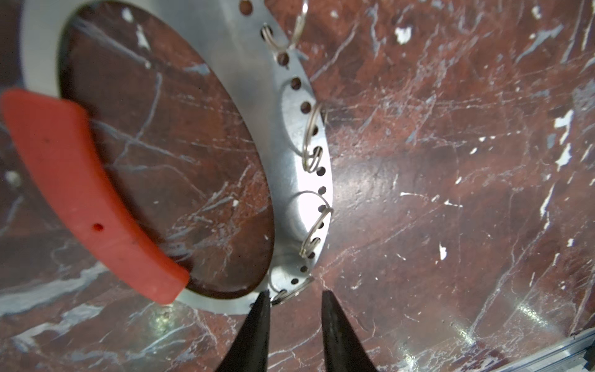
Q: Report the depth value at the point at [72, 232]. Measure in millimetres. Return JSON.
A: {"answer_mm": 76}
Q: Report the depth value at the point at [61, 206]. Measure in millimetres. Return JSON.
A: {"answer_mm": 68}
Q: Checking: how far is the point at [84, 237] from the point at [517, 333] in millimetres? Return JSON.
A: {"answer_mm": 324}
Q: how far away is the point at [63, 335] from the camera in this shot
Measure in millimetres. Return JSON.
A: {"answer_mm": 91}
